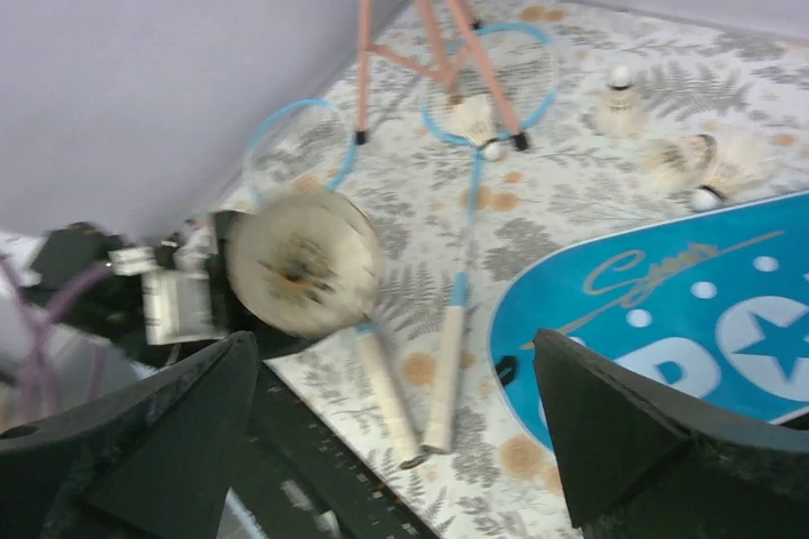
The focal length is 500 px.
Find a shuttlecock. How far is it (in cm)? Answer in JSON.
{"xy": [471, 120], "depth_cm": 64.3}
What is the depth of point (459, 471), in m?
0.499
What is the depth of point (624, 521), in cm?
9.0
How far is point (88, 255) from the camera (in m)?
0.348
